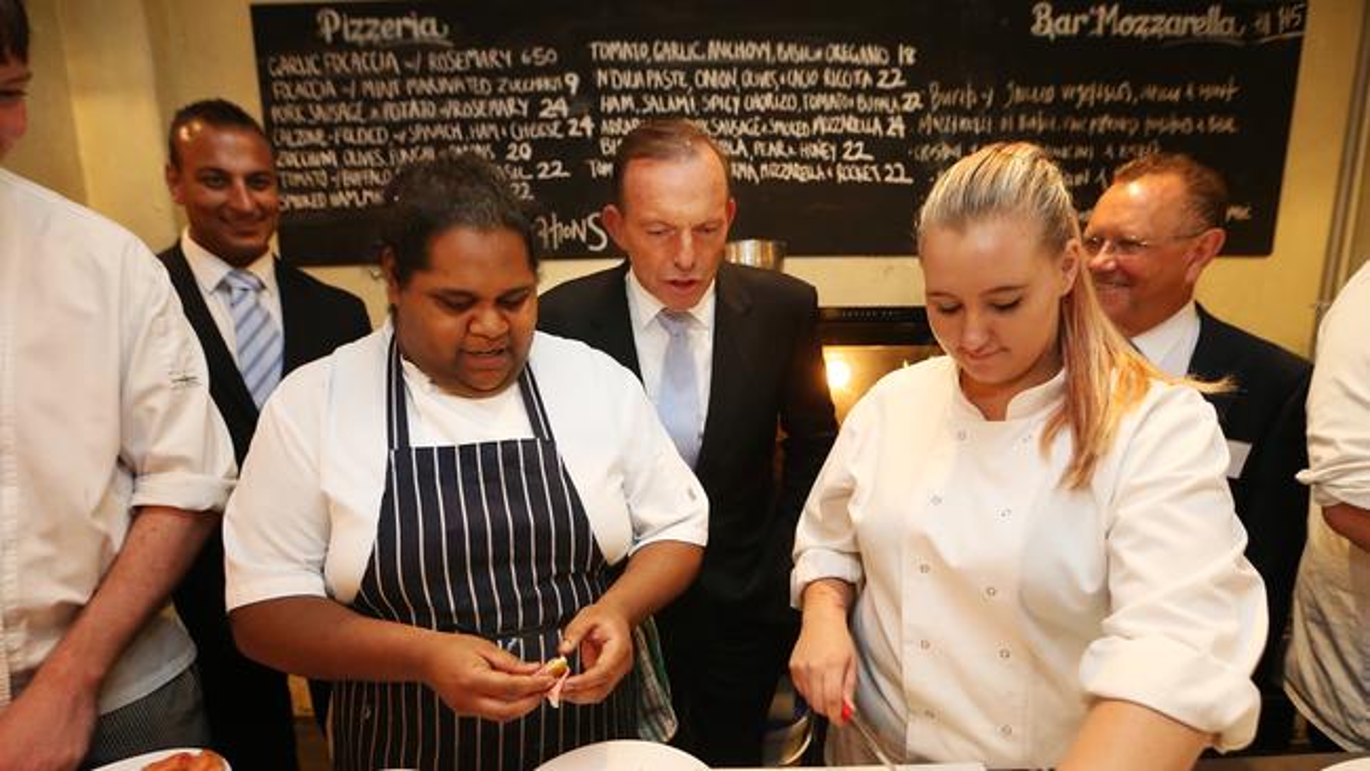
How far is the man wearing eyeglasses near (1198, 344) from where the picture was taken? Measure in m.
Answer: Looks like 1.581 metres.
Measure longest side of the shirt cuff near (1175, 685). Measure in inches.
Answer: I'd put the shirt cuff near (1175, 685) at 6.3 inches.
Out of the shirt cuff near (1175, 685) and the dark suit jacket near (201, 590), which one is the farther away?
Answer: Looks like the dark suit jacket.
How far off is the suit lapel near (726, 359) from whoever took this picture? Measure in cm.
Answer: Maybe 157.4 centimetres.
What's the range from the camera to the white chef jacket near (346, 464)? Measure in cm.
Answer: The depth is 109.2 centimetres.
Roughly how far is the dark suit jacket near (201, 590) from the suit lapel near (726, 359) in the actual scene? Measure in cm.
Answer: It's about 92.4 centimetres.
